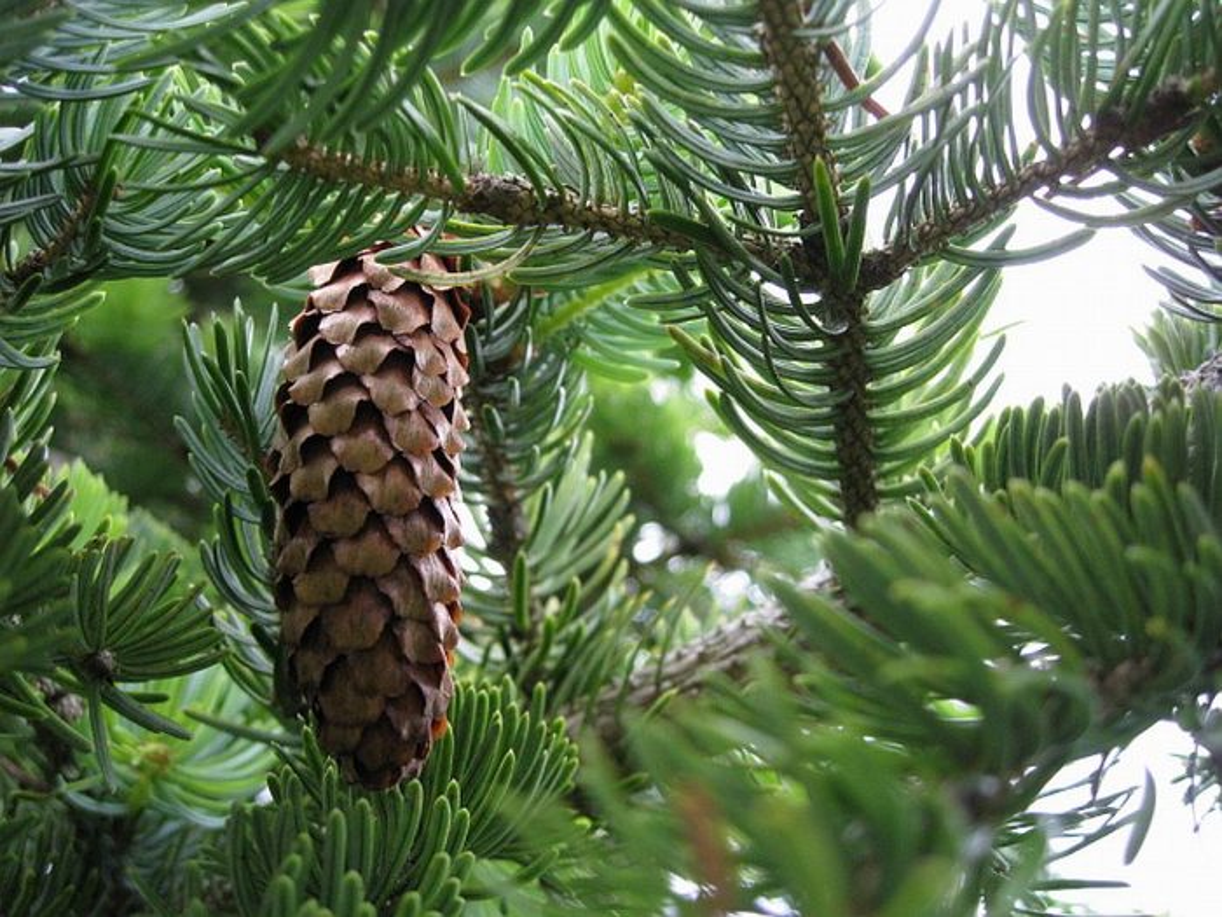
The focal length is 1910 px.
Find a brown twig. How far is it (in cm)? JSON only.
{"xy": [851, 77], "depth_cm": 30.2}
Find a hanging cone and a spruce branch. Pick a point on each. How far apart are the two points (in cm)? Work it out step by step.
Hanging cone: at (369, 512), depth ≈ 32.6 cm
Spruce branch: at (484, 194), depth ≈ 31.2 cm
Gap in the image plane ≈ 5.6 cm
Depth gap = 32.6 − 31.2 = 1.4 cm
Distance = √(gap in the image plane² + depth gap²) = √(5.6² + 1.4²) = 5.8 cm
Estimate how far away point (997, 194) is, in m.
0.305
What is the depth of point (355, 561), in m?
0.323
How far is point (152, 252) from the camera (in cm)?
32.2
